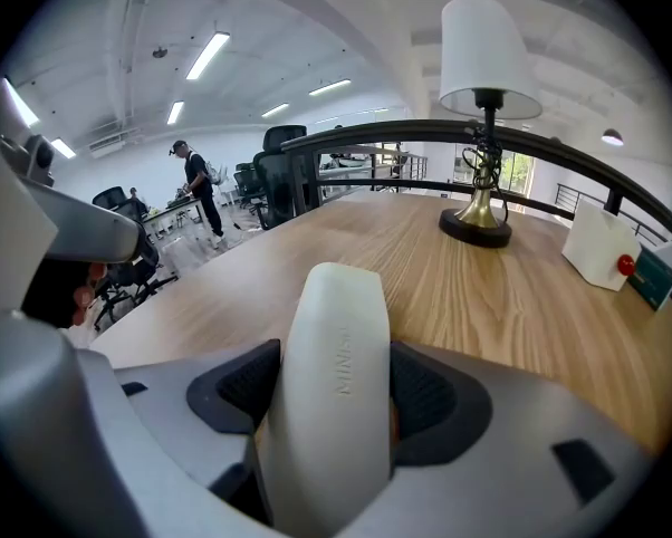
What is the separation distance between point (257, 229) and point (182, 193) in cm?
139.5

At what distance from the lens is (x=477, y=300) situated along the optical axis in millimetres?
134

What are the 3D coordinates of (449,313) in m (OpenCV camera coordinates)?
(0.098, 0.039, 0.129)

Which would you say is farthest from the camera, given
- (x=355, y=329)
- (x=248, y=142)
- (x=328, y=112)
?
(x=248, y=142)

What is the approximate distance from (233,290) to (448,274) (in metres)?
0.246

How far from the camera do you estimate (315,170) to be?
2.654 feet

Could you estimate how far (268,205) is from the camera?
1.284 m

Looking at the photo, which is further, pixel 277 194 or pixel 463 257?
pixel 277 194

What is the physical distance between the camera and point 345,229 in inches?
11.70

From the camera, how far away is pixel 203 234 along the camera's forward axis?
2932mm

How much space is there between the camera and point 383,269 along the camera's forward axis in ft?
0.620

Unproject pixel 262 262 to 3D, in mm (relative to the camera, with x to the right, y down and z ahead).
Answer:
(-102, -8, 224)

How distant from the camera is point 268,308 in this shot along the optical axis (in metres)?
0.153

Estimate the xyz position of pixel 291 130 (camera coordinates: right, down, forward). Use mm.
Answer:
(-302, -966, 941)

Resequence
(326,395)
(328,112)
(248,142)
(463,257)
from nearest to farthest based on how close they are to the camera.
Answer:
(326,395) < (463,257) < (328,112) < (248,142)

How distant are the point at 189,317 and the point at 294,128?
4.306 feet

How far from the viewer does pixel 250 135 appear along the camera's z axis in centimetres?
434.2

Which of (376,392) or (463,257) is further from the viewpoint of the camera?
(463,257)

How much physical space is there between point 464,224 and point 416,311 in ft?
0.657

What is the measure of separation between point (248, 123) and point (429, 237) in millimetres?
6866

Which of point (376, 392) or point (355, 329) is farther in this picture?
point (355, 329)

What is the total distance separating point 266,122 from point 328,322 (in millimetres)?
7137

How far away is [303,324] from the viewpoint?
96 millimetres
